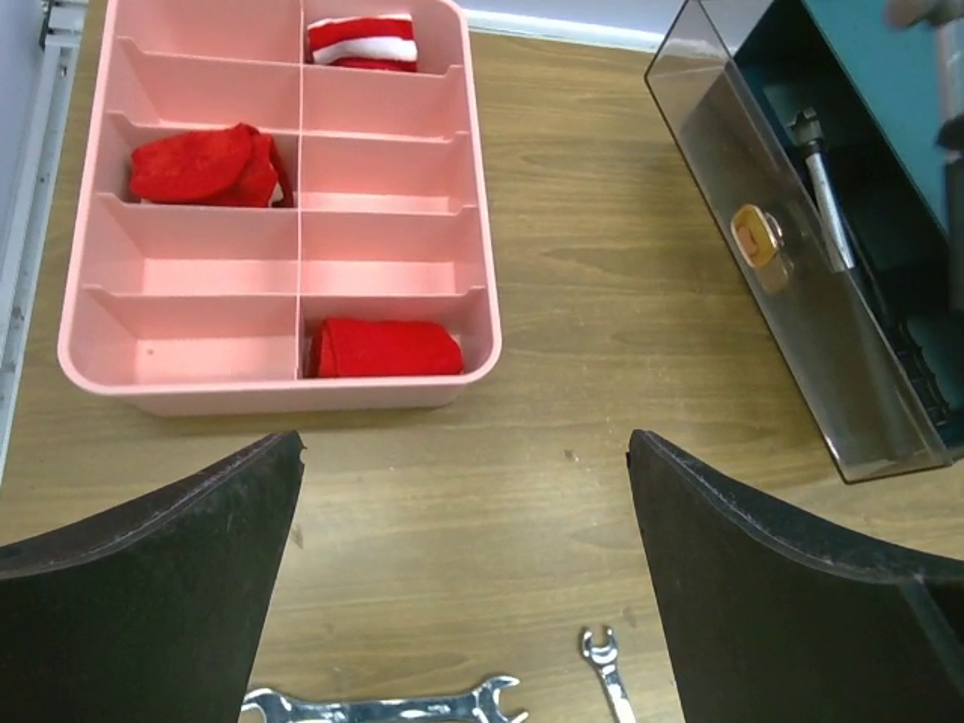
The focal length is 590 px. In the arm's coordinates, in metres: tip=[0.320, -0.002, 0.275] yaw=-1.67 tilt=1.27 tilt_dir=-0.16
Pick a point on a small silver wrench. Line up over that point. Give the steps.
Small silver wrench: pixel (600, 655)
Spot straight below the gripper: (396, 545)
Gap right in the picture ≈ 0.135 m
Gap up in the picture ≈ -0.067 m
Picture right, in the arm's axes = (cos(yaw), sin(yaw)) = (cos(-1.67), sin(-1.67)) = (-0.099, -0.995)
Picture up, in the arm's axes = (-sin(yaw), cos(yaw)) = (0.995, -0.099)
Move = gap right · picture right + gap up · picture up = 0.135 · (-0.099, -0.995) + (-0.067) · (0.995, -0.099) = (-0.080, -0.128) m
Goal = tip + move = (0.320, -0.002) + (-0.080, -0.128) = (0.240, -0.130) m
Distance to move = √((-0.080)² + (-0.128)²) = 0.151 m
Already lined up (within 0.02 m)? 0.151 ≥ 0.02, so no
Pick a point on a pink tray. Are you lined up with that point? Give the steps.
Pink tray: pixel (196, 305)
Spot straight below the gripper: (396, 545)
Gap right in the picture ≈ -0.131 m
Gap up in the picture ≈ 0.132 m
Picture right, in the arm's axes = (cos(yaw), sin(yaw)) = (cos(-1.67), sin(-1.67)) = (-0.099, -0.995)
Picture up, in the arm's axes = (-sin(yaw), cos(yaw)) = (0.995, -0.099)
Move = gap right · picture right + gap up · picture up = -0.131 · (-0.099, -0.995) + 0.132 · (0.995, -0.099) = (0.144, 0.117) m
Goal = tip + move = (0.320, -0.002) + (0.144, 0.117) = (0.464, 0.115) m
Distance to move = √(0.144² + 0.117²) = 0.186 m
Lined up (within 0.02 m)? 0.186 ≥ 0.02, so no
